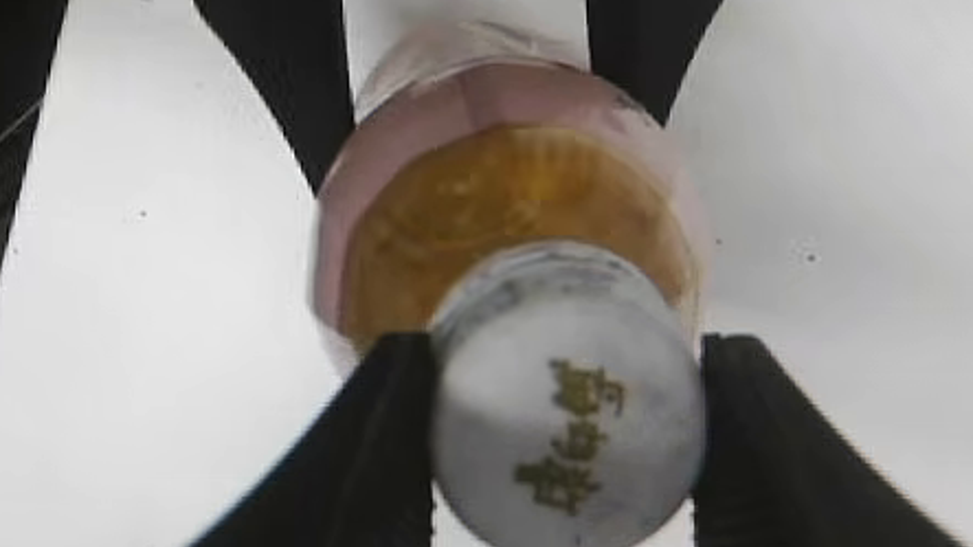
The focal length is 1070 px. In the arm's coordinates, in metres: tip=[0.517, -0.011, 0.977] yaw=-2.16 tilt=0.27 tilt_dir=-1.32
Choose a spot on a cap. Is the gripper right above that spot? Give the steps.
Cap: pixel (569, 440)
Spot straight below the gripper: (571, 420)
Gap right in the picture ≈ -0.003 m
Gap up in the picture ≈ 0.005 m
Picture right, in the arm's axes = (cos(yaw), sin(yaw)) = (cos(-2.16), sin(-2.16)) = (-0.556, -0.831)
Picture up, in the arm's axes = (-sin(yaw), cos(yaw)) = (0.831, -0.556)
Move = gap right · picture right + gap up · picture up = -0.003 · (-0.556, -0.831) + 0.005 · (0.831, -0.556) = (0.006, 0.000) m
Target = tip + move = (0.517, -0.011) + (0.006, 0.000) = (0.523, -0.011) m
Distance to move = √(0.006² + 0.000²) = 0.006 m
Lined up (within 0.02 m)? 0.006 < 0.02, so yes
